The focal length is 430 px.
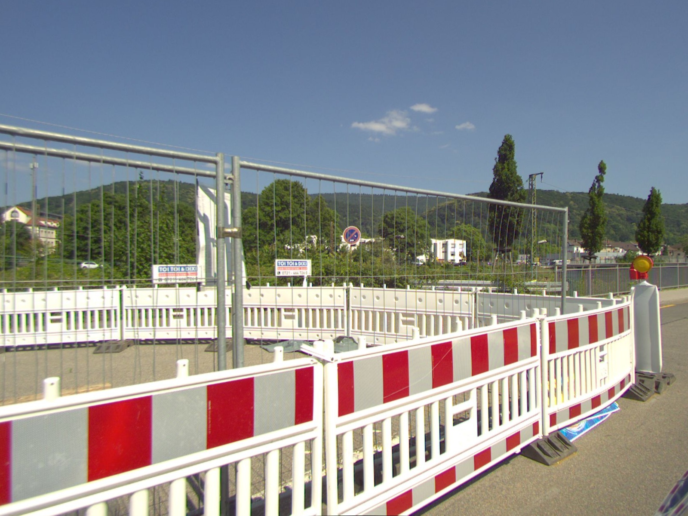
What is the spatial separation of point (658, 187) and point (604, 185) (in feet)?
23.3

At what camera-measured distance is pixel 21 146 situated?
1773mm

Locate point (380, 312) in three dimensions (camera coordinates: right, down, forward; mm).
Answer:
(621, 877, 7131)

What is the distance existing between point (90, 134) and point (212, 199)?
2.43ft

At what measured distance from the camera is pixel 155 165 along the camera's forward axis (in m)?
2.23

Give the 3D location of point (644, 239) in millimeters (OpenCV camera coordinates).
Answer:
(17479, -1021, 24018)

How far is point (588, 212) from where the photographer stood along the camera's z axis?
20.5 metres

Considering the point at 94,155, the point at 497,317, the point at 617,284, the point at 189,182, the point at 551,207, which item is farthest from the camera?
the point at 617,284

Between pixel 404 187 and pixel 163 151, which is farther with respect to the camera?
pixel 404 187

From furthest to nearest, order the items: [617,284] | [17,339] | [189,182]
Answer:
[617,284] > [17,339] > [189,182]

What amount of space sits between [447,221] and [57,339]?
783 cm

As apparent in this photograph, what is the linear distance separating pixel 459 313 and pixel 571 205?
282cm

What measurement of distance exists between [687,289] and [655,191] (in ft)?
23.5

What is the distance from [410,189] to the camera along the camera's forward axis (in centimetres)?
300

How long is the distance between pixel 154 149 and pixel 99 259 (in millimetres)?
14300

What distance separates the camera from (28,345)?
833 centimetres

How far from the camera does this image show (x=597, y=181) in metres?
20.1

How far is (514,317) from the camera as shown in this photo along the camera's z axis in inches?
235

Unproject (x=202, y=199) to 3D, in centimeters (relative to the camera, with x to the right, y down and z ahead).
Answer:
(-78, -31, 239)

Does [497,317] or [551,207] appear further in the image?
[497,317]

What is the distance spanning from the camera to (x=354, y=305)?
289 inches

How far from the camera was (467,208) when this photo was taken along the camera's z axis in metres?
3.29

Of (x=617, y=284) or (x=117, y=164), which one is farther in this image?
(x=617, y=284)
